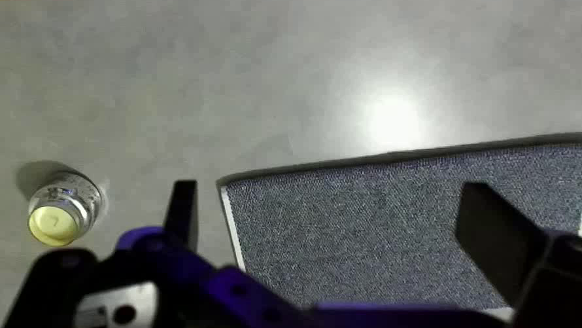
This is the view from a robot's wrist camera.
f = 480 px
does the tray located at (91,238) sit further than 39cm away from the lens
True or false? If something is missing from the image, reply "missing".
missing
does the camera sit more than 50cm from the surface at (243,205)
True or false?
true
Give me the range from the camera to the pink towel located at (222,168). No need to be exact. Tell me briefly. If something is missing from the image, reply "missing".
missing
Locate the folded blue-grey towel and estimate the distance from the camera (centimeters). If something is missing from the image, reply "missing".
(384,220), 61cm
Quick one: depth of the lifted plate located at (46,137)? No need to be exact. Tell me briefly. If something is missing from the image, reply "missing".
missing
